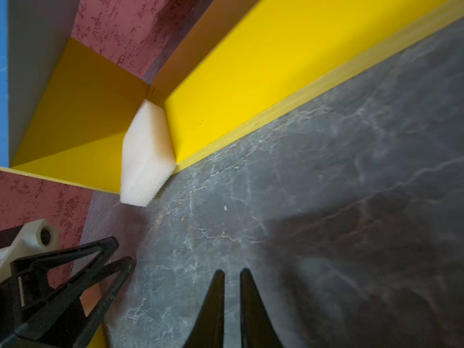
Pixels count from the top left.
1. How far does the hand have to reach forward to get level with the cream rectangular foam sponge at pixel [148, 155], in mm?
114 mm.
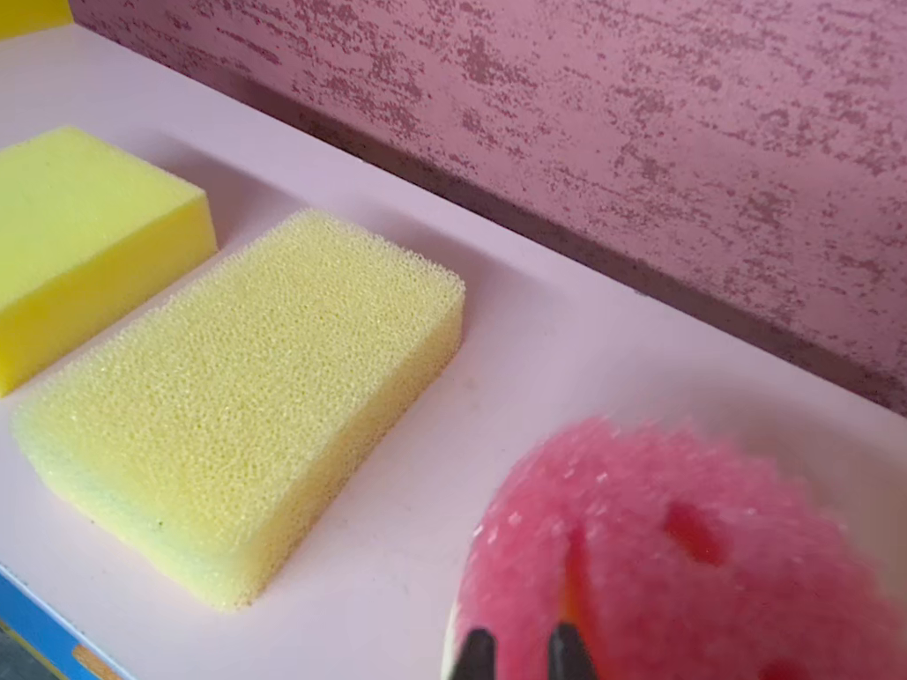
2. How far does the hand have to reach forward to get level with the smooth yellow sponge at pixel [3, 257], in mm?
109 mm.
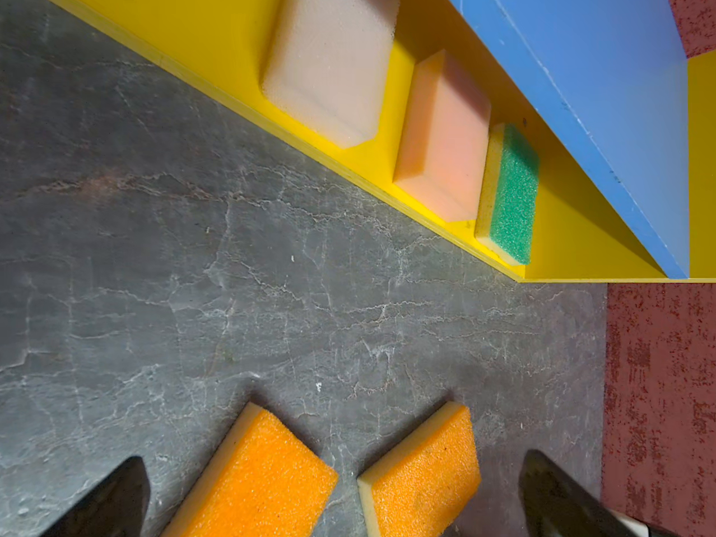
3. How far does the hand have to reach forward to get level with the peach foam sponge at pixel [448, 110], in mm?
236 mm.
